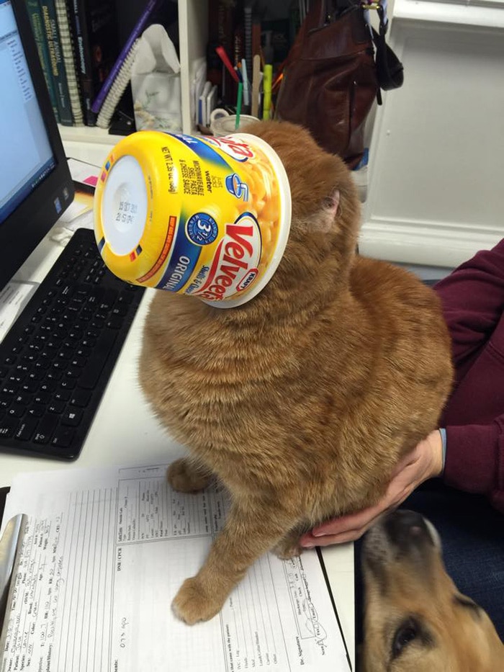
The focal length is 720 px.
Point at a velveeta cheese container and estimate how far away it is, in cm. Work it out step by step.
Location: (194, 214)
Edge pixels: (94, 197), (289, 229)
Size in pixels = sqrt((289 - 94)^2 + (229 - 197)^2) = 198 px
Real size: about 11.5 cm
Depth = focal length * real size / size in pixels = 720 * 11.5 / 198 = 41.8 cm
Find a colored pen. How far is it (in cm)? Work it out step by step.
Location: (267, 91)
Edge pixels: (265, 119), (268, 64)
Size in pixels = sqrt((268 - 265)^2 + (119 - 64)^2) = 55 px
Real size: about 8.0 cm
Depth = focal length * real size / size in pixels = 720 * 8.0 / 55 = 104.7 cm
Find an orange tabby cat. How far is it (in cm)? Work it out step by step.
Location: (294, 377)
Edge pixels: (212, 615), (348, 172)
Size in pixels = sqrt((348 - 212)^2 + (615 - 172)^2) = 463 px
Real size: about 33.7 cm
Depth = focal length * real size / size in pixels = 720 * 33.7 / 463 = 52.4 cm
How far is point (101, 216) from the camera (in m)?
0.445
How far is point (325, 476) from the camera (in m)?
0.544
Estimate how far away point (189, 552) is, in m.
0.566
